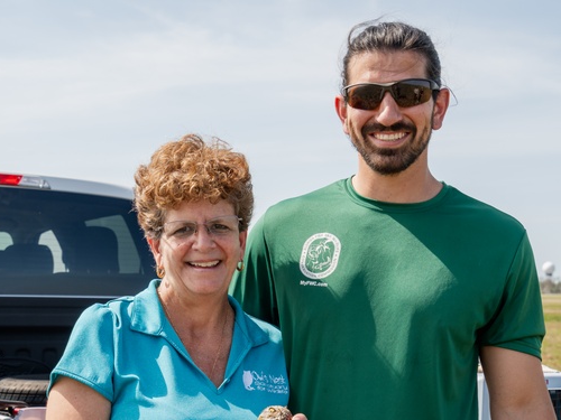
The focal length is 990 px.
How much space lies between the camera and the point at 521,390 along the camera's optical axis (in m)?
3.16

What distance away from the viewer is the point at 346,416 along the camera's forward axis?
3.06 meters

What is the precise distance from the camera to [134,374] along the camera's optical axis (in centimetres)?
276

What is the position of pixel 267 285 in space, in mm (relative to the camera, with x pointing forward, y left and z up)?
(3311, 43, -250)

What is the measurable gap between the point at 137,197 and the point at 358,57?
0.88 meters

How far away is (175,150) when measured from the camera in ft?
9.82

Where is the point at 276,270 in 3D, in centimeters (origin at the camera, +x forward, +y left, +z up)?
(322, 1, -20)

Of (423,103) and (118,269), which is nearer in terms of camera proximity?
(423,103)

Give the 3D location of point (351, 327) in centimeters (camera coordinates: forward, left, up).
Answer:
(308, -22, -37)

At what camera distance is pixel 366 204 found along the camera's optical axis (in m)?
3.20

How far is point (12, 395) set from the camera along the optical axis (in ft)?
13.9

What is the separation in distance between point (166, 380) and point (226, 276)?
1.20ft

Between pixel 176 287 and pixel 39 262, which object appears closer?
pixel 176 287

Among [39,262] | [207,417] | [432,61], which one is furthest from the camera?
[39,262]

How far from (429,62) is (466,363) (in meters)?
1.00

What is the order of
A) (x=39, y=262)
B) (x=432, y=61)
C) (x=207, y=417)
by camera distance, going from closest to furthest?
(x=207, y=417) < (x=432, y=61) < (x=39, y=262)

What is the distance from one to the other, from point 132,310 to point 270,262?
0.56 m

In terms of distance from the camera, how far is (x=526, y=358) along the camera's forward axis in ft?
10.3

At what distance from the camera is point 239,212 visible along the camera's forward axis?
9.91 ft

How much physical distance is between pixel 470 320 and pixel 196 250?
0.87 metres

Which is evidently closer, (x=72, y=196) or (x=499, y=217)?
(x=499, y=217)

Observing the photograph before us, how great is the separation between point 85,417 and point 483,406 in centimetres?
222

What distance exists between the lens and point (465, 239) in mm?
3136
